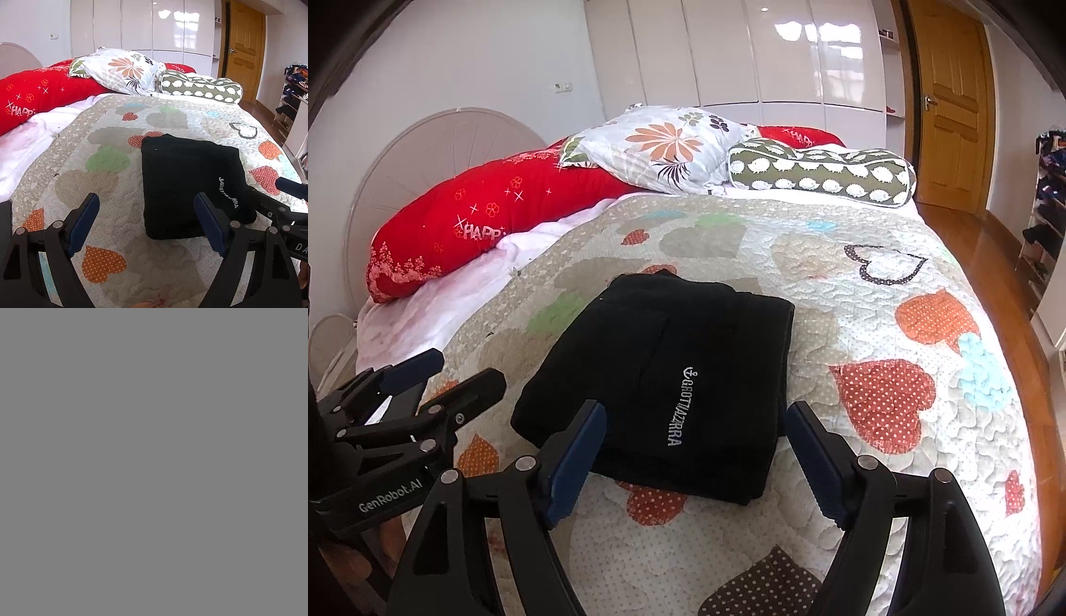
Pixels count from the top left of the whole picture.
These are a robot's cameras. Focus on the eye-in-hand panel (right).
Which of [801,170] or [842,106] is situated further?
[842,106]

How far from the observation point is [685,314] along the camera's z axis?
23.4cm

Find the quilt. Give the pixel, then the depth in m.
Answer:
[900,356], 0.209 m

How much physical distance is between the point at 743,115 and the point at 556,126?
1314mm

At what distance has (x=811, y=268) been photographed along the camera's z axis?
13.00 inches

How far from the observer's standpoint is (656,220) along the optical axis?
495 mm

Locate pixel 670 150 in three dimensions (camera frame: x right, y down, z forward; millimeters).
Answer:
(-55, -418, 601)

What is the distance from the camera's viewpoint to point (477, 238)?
58.2 cm

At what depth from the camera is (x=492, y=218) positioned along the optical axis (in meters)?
0.574

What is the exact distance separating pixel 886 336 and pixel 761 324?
126 millimetres

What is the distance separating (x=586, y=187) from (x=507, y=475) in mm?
739

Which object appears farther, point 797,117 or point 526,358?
point 797,117

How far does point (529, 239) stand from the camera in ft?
1.886

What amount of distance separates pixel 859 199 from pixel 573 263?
55.3 centimetres

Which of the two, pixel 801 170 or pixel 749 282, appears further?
pixel 801 170

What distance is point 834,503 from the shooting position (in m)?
0.067

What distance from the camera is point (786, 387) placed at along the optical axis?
0.668ft

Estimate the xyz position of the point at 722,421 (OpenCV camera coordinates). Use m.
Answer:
(0.017, 0.058, 0.172)
